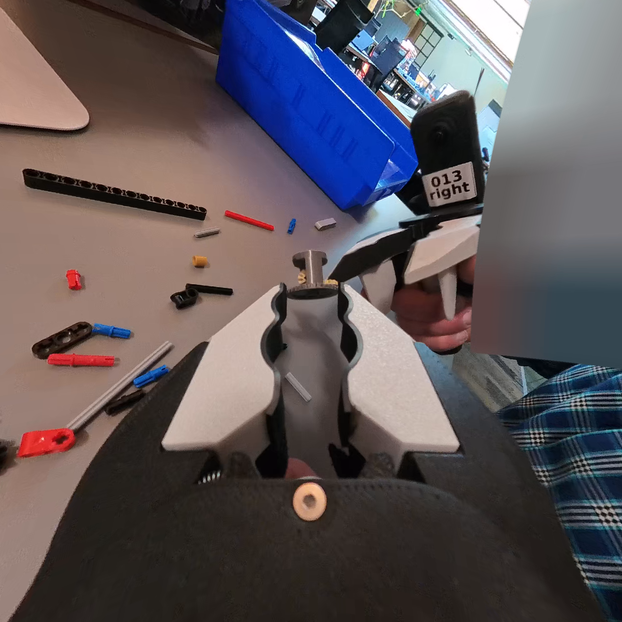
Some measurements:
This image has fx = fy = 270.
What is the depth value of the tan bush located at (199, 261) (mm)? ~191 mm.
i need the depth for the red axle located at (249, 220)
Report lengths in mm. ~250 mm.
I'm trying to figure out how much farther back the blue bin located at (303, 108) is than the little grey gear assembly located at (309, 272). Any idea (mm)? ~200 mm.
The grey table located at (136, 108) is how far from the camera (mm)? ~257 mm.
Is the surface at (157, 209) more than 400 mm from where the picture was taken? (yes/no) No.
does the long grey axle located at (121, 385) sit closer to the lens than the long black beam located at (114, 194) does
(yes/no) Yes.
